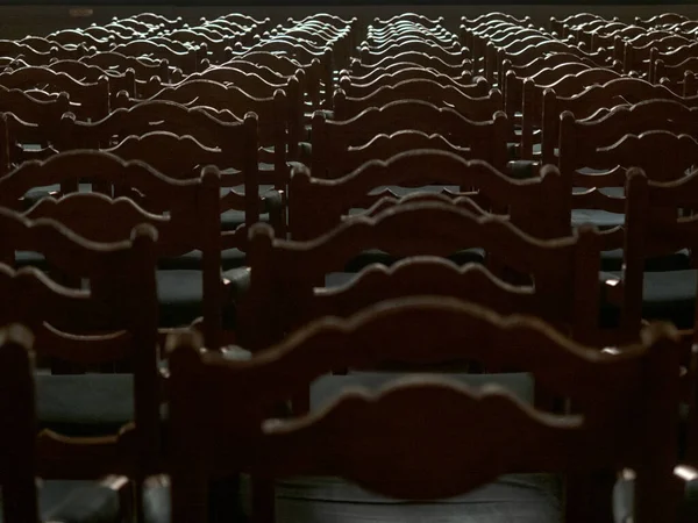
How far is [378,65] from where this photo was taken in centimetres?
530

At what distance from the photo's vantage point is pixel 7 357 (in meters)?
1.29

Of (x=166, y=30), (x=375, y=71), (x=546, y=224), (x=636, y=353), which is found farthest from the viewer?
(x=166, y=30)

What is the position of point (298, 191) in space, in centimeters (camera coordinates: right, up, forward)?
(-11, 15, 233)

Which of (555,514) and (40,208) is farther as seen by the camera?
(40,208)

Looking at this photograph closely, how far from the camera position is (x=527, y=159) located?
418cm

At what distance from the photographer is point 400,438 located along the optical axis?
1266 millimetres

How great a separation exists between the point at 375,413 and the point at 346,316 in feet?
1.39

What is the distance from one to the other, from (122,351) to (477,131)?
4.77 ft

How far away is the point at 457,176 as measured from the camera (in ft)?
7.98

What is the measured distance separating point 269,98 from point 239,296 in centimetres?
150

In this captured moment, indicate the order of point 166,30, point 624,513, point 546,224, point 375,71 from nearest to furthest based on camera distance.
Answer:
point 624,513, point 546,224, point 375,71, point 166,30

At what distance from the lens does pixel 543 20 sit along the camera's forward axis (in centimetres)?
1277

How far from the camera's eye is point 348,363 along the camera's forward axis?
1.31 m

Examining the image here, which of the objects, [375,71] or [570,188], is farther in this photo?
[375,71]

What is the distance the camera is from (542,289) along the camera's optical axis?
172 cm

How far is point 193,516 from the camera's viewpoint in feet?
4.40

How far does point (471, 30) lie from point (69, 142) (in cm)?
582

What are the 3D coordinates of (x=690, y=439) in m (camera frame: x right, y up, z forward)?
(0.59, -0.31, 1.91)

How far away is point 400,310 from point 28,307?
695 mm

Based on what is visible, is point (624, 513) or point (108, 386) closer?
point (624, 513)

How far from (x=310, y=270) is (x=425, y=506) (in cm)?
55

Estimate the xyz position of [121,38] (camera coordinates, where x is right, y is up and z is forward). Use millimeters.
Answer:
(-1619, 1585, 7836)
